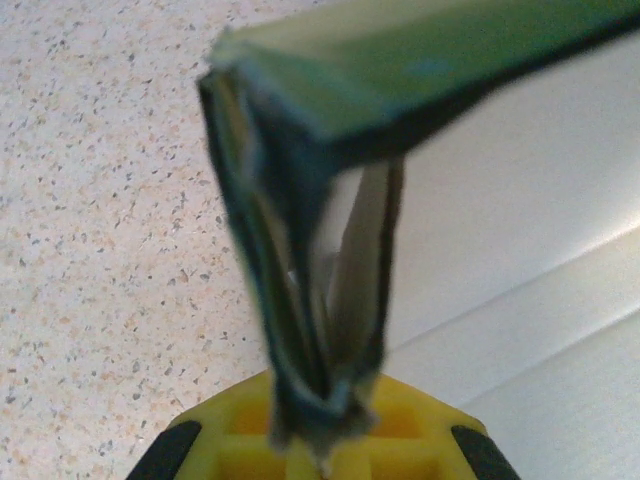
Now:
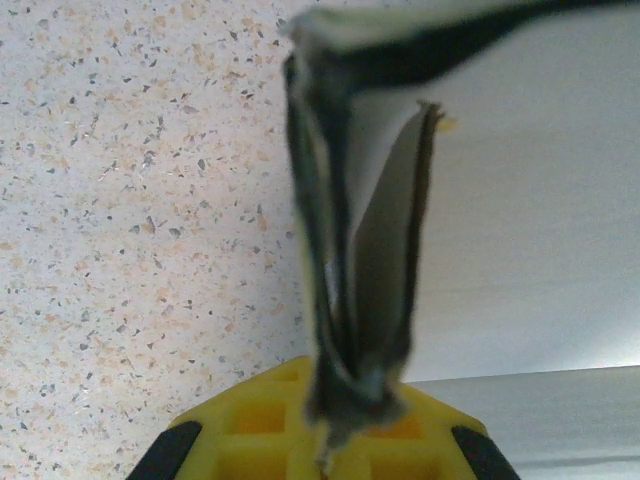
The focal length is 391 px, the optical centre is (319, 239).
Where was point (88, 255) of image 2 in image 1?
[135, 312]
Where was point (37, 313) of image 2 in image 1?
[93, 374]
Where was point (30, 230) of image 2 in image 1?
[85, 302]
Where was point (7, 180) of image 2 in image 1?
[65, 266]
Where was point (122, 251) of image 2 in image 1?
[163, 302]
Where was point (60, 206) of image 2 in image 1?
[109, 277]
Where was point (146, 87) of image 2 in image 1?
[169, 174]
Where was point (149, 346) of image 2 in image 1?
[195, 382]
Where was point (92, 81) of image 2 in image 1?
[129, 178]
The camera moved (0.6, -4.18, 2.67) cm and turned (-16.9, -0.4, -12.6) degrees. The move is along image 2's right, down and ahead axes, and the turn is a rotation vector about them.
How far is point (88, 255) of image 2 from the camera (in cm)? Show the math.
Same point in image 1: (135, 312)
Lens distortion: small
With the camera's turn undone = (135, 312) rotated by (16.9, 0.4, 12.6) degrees = (139, 155)
Shift in y = 155 - 255 = -100 px
Pixels from centre = 155 - 239 = -84 px
Depth = (focal length * move down - pixels from centre * move ahead) / shift = (391 * (-4.18) - (-84) * 2.67) / (-100) = (-1634.38 - (-224.28)) / (-100) = -1410.1 / (-100) = 14.1 cm
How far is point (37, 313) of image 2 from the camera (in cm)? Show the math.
Same point in image 1: (93, 374)
Lens distortion: small
With the camera's turn undone = (93, 374) rotated by (16.9, 0.4, 12.6) degrees = (94, 205)
Shift in y = 205 - 313 = -108 px
Pixels from centre = 205 - 239 = -34 px
Depth = (focal length * move down - pixels from centre * move ahead) / shift = (391 * (-4.18) - (-34) * 2.67) / (-108) = (-1634.38 - (-90.78)) / (-108) = -1543.6 / (-108) = 14.3 cm
